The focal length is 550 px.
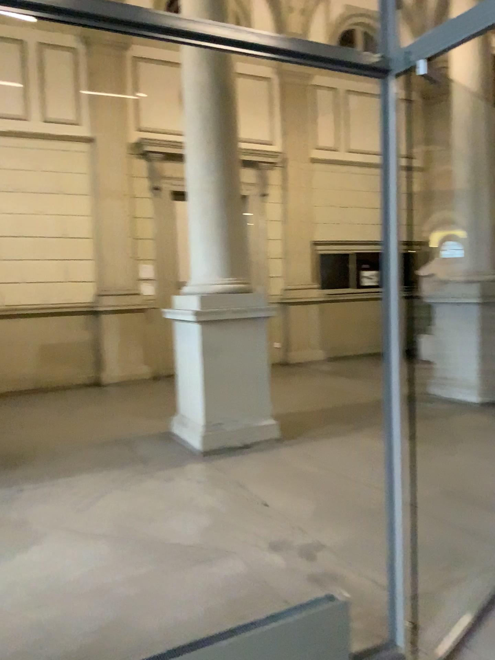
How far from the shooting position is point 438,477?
417cm

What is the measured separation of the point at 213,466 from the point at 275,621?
2.85m

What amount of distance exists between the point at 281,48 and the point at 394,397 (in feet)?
4.40

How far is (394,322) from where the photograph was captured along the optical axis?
2.08 m

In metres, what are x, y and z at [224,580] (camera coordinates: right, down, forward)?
(-0.13, 1.31, 2.84)

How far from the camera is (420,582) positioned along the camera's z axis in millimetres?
2730

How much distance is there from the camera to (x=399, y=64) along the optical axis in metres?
2.01

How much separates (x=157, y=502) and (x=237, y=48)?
3065mm

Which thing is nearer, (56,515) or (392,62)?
(392,62)

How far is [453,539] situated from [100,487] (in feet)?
8.34

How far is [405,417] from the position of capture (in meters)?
2.14

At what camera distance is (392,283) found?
6.66 ft

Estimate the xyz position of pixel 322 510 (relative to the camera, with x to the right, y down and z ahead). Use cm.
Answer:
(49, 122, 366)

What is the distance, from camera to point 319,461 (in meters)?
4.63

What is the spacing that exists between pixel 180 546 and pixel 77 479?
1.50 m

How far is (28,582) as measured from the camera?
2891 mm

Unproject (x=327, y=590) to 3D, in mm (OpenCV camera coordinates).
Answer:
(390, 1297, 2713)

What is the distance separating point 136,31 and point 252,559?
262cm

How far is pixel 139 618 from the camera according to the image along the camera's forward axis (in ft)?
8.31
